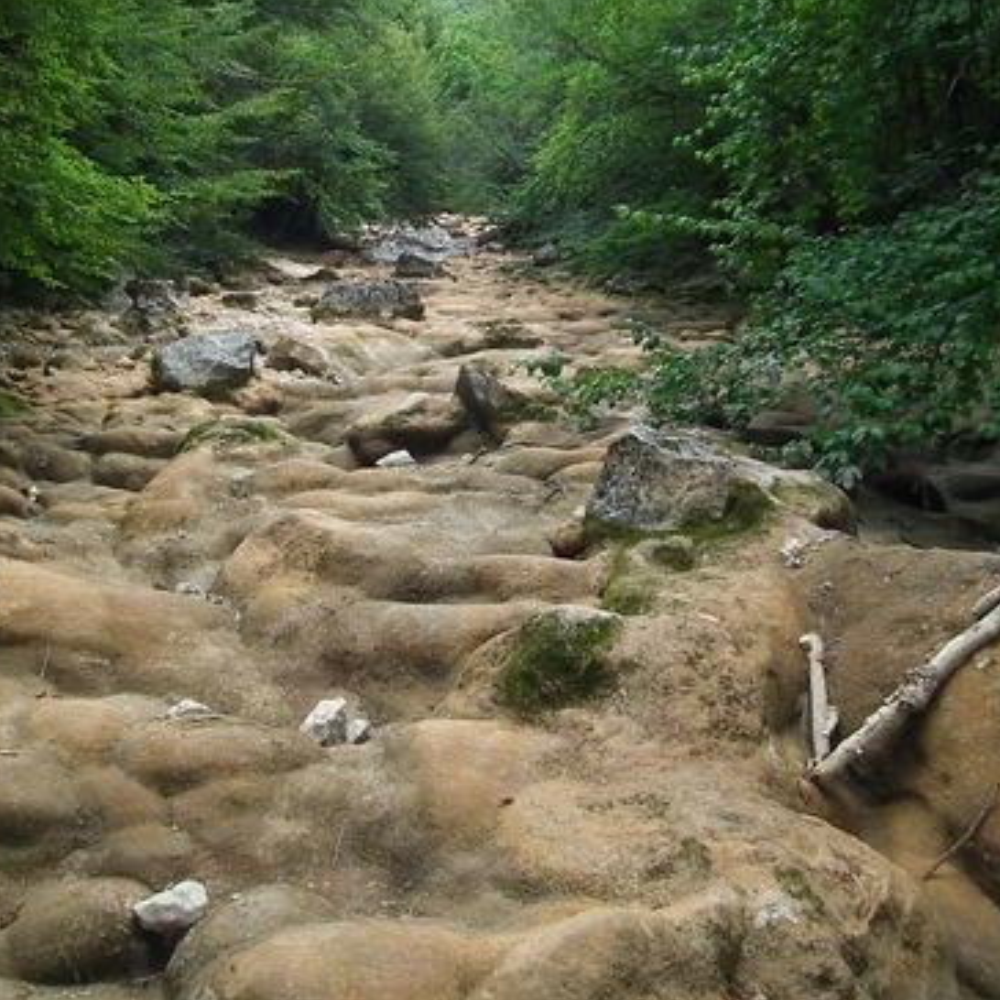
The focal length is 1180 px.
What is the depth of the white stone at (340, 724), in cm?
482.4
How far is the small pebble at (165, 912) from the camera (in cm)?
373.6
